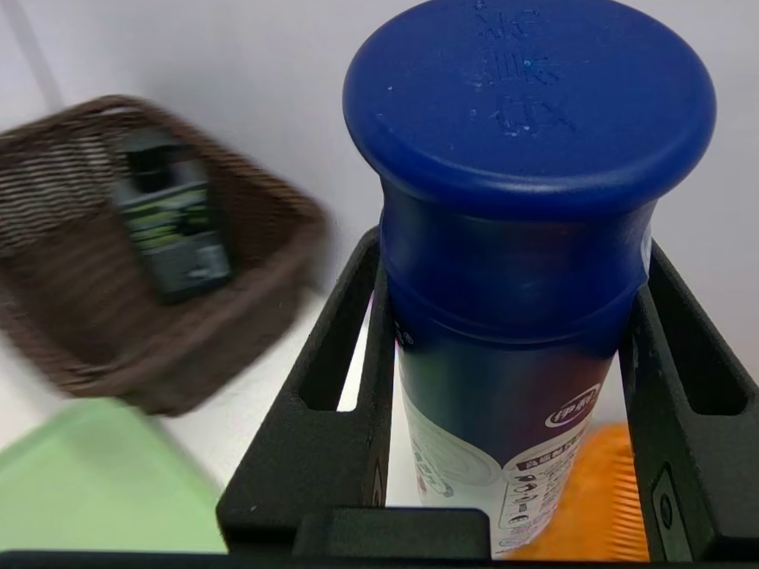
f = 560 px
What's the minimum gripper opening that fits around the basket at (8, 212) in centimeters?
About 20.0 cm across.
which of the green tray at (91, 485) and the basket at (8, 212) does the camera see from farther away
My answer is the basket.
